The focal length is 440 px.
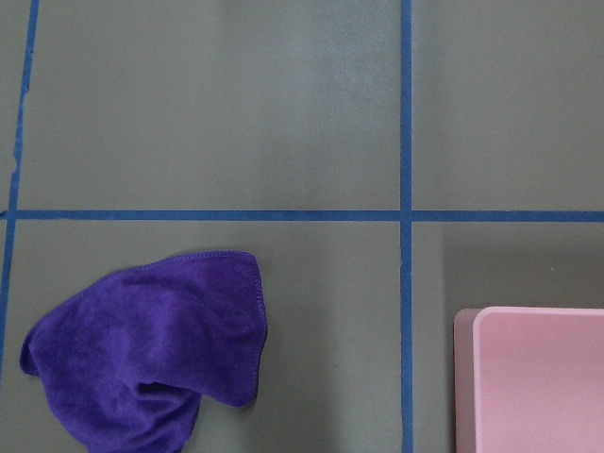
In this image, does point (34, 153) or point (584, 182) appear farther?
point (34, 153)

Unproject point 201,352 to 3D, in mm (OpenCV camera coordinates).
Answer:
(-87, 109, 373)

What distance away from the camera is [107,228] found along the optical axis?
0.44m

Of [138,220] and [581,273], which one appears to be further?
[138,220]

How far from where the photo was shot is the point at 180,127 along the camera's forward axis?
44.4 centimetres

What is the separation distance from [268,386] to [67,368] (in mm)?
194

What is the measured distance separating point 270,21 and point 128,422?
0.41 meters

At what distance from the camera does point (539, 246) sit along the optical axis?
391 mm

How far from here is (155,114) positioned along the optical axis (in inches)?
17.66

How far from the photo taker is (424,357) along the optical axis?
15.45 inches

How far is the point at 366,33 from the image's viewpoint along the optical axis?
0.43 meters

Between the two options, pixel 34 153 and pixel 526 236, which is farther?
pixel 34 153

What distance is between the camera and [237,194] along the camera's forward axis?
0.43m

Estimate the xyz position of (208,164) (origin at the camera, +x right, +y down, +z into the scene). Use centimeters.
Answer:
(-9.5, -6.0, 43.6)

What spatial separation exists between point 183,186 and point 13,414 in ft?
0.94

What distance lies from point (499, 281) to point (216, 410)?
28.7 cm

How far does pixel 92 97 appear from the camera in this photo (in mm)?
459

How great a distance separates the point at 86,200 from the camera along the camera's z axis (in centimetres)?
44.7

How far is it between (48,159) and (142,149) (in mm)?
103

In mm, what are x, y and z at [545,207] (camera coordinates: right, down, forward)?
(219, -16, 395)

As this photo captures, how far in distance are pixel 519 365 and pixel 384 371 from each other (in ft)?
0.38
